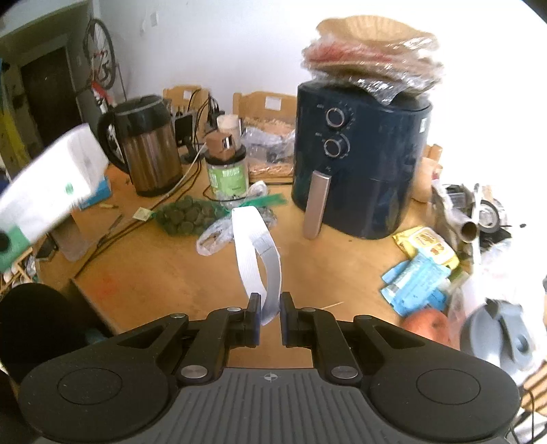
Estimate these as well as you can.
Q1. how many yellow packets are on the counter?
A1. There is one yellow packet.

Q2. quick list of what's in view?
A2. black kettle, jar, dark blue appliance, plastic bags, yellow and blue packets, reddish round item, gripper

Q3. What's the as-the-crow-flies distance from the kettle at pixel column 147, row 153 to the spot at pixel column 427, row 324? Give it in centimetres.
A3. 70.2 cm

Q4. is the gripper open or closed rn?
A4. It looks nearly closed, with the fingertips close together.

